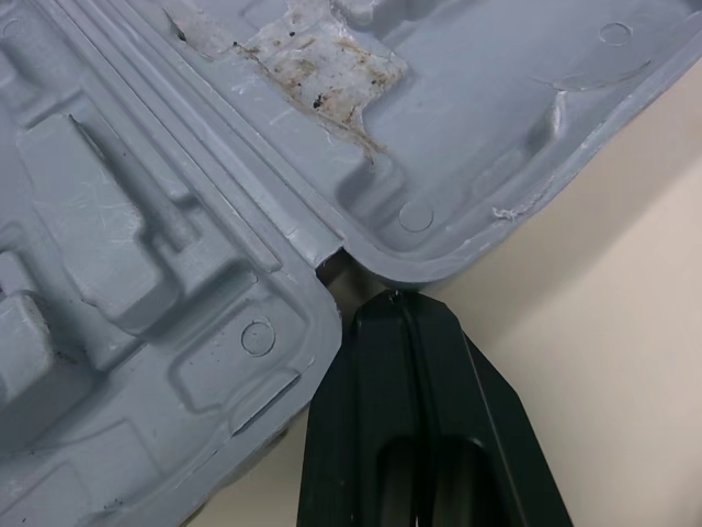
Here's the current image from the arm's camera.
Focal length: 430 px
* **depth at the surface at <92, 82>:** 12.3 centimetres.
* **relative depth the surface at <589, 288> wrt the surface at <475, 382>:** 4.7 centimetres.
* **distance camera to the surface at <257, 371>:** 8.9 centimetres.
* **far object the surface at <305, 350> vs the surface at <514, 415>:** The surface at <305, 350>.
